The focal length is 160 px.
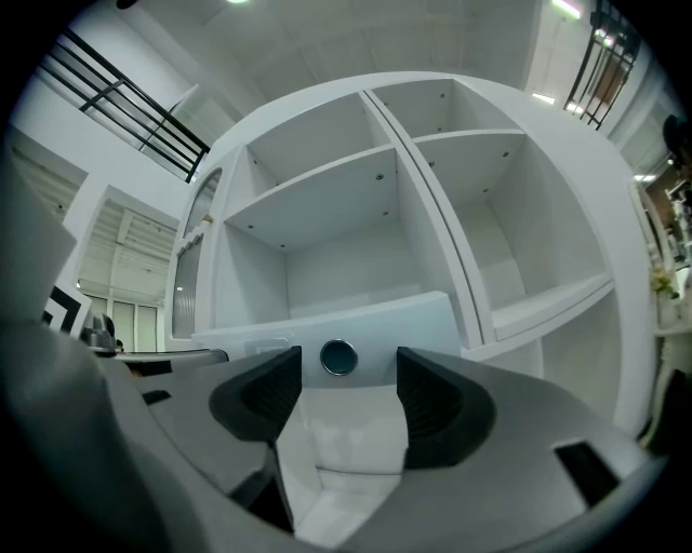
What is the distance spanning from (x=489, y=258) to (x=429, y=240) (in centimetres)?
29.1

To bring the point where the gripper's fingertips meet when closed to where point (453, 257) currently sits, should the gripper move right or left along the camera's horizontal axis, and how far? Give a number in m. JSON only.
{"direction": "right", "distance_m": 0.127}

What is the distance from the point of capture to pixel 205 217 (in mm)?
297

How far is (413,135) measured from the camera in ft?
1.49

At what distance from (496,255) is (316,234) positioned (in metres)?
0.51

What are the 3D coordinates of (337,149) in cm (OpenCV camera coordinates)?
(-3.9, -44.4, 51.2)

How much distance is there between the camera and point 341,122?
0.42 metres

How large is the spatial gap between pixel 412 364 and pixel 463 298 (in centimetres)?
12.6

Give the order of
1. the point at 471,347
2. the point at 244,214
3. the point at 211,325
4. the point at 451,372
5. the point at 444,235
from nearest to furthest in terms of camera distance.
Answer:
the point at 451,372 < the point at 471,347 < the point at 444,235 < the point at 211,325 < the point at 244,214

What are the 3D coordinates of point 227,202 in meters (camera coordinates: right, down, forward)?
(-0.305, -0.175, 0.339)

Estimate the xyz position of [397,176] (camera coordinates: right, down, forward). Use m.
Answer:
(0.097, -0.190, 0.293)

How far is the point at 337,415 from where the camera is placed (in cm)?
37.2

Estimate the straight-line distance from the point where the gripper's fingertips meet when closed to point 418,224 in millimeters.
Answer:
233

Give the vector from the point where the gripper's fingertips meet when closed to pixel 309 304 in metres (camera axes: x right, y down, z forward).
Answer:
(-0.109, 0.044, 0.369)

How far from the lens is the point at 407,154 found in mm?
220

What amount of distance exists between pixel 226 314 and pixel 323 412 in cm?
37.9

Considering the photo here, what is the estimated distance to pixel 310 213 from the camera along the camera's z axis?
0.37 meters

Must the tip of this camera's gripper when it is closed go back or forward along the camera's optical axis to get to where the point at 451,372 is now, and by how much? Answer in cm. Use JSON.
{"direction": "back", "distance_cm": 5.5}

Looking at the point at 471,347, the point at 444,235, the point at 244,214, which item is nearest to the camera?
the point at 471,347

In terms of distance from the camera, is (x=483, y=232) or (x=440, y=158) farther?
(x=483, y=232)

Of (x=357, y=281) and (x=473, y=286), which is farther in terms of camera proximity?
(x=357, y=281)

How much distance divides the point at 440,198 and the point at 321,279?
377 mm

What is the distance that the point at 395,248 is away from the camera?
1.441 feet

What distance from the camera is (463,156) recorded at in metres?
0.24

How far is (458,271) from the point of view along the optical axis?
163 millimetres

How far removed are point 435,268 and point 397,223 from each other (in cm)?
26.4

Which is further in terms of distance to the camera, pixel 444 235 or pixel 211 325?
pixel 211 325
